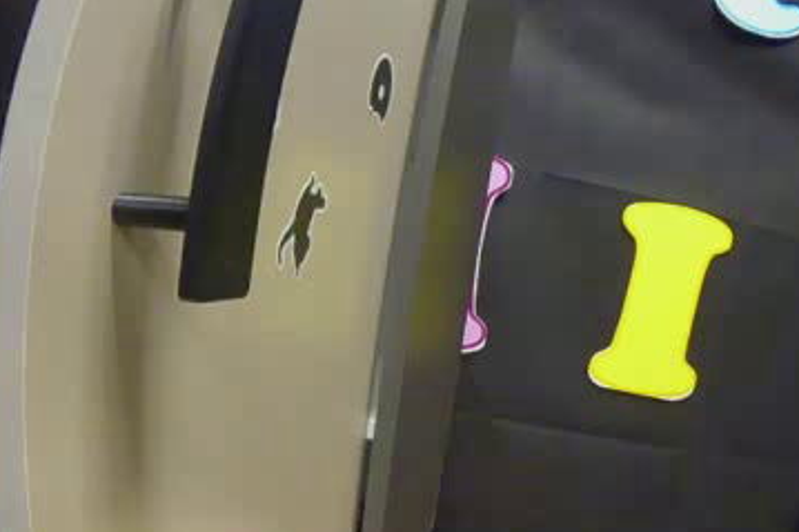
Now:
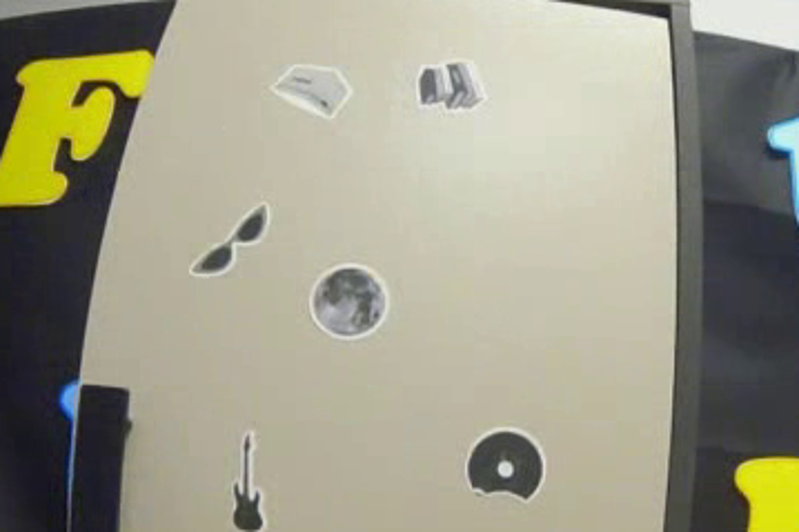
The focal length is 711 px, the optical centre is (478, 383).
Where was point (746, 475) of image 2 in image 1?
[634, 215]
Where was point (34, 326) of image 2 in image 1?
[4, 83]
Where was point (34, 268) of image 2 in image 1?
[8, 36]
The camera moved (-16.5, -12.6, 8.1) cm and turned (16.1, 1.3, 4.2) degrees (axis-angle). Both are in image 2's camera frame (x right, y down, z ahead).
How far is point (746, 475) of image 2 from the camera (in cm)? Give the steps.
In image 1: (634, 215)
Lens distortion: too large to triangulate
Depth by eye ≈ 85.7 cm
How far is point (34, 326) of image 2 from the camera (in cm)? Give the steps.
In image 1: (4, 83)
Lens distortion: too large to triangulate
Depth by eye ≈ 78.2 cm
